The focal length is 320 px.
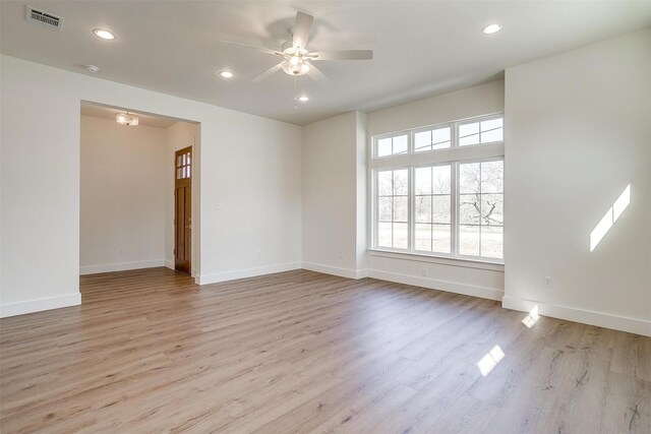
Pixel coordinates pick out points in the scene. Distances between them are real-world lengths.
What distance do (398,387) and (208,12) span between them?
3488 mm

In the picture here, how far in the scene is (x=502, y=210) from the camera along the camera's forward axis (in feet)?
14.4

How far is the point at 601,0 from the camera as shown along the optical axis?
2713mm

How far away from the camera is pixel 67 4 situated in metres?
2.78

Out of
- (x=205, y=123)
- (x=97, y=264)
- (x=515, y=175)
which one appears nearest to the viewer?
(x=515, y=175)

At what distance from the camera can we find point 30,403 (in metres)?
2.11

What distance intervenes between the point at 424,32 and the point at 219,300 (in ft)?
13.4

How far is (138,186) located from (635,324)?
323 inches

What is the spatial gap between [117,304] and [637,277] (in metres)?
6.02

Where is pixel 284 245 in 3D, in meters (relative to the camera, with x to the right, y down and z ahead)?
(-0.85, 0.59, 6.63)

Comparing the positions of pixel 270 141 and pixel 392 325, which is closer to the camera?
pixel 392 325

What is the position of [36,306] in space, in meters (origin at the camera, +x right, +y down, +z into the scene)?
(-3.50, 1.08, 3.90)

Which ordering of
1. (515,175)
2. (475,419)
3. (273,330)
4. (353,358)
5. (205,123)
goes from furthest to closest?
(205,123) → (515,175) → (273,330) → (353,358) → (475,419)

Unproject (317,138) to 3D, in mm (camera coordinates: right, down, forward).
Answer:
(-155, -1594, 6559)

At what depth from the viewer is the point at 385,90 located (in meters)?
4.80

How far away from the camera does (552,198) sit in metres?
3.73

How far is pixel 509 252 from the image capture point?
408cm

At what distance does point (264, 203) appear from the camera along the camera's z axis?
6301 mm

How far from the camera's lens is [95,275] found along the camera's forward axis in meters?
6.10

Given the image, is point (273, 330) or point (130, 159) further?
point (130, 159)

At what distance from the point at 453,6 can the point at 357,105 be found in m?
2.76

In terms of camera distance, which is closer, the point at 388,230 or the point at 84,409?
the point at 84,409

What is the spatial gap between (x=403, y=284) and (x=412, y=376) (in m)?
3.06
